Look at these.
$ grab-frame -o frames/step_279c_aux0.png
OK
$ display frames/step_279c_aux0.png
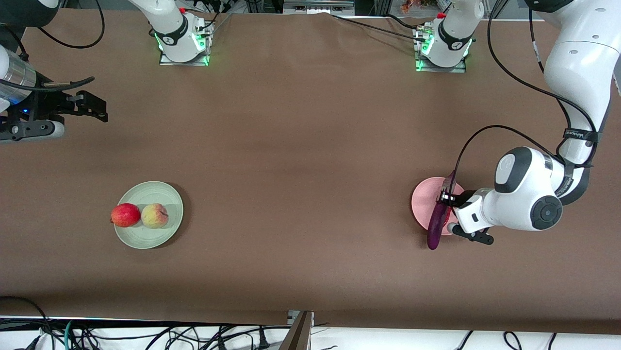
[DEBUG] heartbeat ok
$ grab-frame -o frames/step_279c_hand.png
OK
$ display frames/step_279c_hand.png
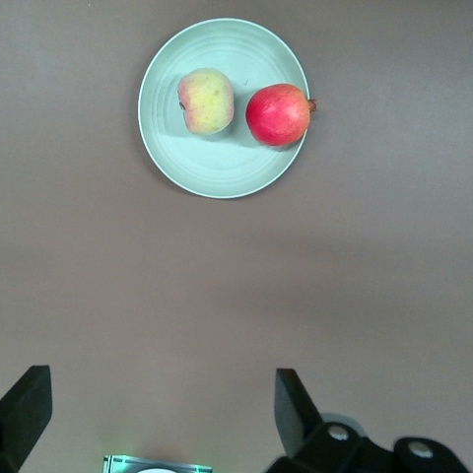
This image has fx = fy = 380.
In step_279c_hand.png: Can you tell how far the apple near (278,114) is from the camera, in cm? About 45.3 centimeters.
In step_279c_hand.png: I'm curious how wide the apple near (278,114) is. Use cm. About 7.9 centimeters.
